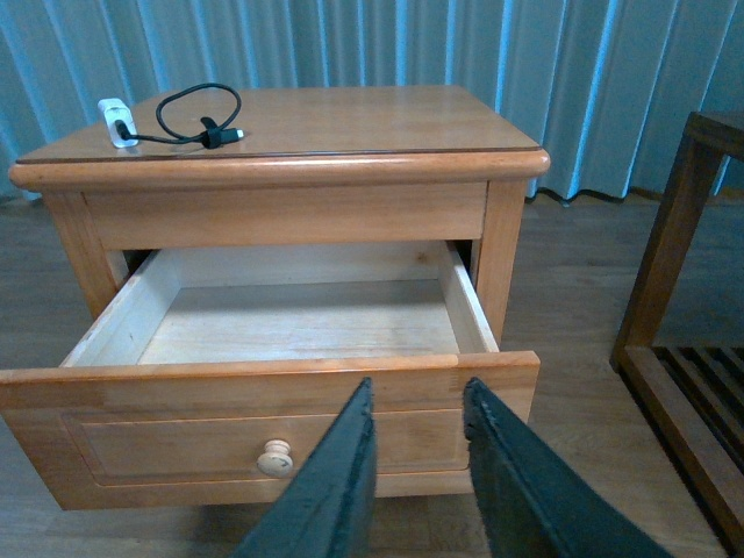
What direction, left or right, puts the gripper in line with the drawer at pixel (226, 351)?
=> Left.
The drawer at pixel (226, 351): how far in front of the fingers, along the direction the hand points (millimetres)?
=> 307 mm.
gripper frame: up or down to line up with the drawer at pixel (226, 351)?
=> Down.
